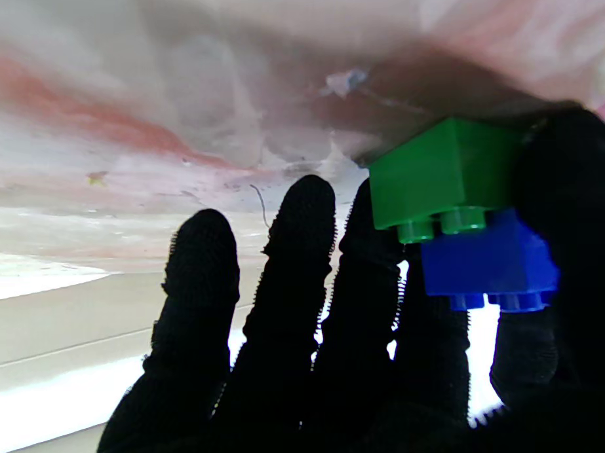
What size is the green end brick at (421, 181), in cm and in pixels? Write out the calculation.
Actual size: about 3.3 cm
Edge pixels: (371, 192), (511, 164)
Apparent size = sqrt((511 - 371)^2 + (192 - 164)^2) = 143 px
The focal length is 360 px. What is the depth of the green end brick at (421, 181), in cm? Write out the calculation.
Distance from the camera = focal length * actual size / apparent size = 360 * 3.3 / 143 = 8.3 cm
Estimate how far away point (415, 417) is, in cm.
8.9
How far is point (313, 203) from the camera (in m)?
0.098
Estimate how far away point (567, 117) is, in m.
0.071
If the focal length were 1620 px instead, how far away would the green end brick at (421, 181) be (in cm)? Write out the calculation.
Distance from the camera = focal length * actual size / apparent size = 1620 * 3.3 / 143 = 37.4 cm
